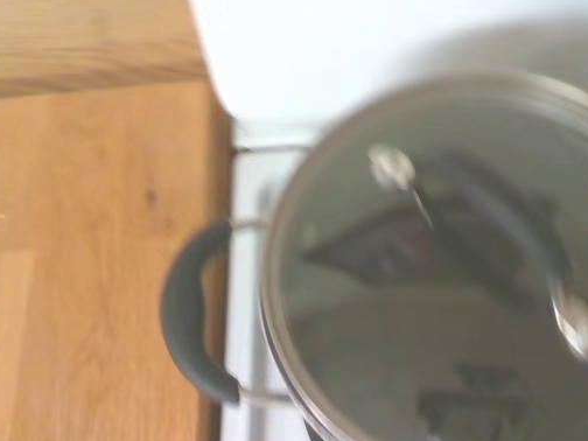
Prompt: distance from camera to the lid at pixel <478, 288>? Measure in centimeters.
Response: Close to 30.6cm.

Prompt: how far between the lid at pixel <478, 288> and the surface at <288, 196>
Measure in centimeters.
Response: It's about 9.4cm.

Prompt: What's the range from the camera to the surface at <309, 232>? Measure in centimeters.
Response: 31.5cm or so.

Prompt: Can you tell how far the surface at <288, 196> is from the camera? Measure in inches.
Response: Looks like 12.3in.

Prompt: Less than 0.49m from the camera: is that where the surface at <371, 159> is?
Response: Yes.

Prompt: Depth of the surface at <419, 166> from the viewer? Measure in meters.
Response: That's 0.318m.

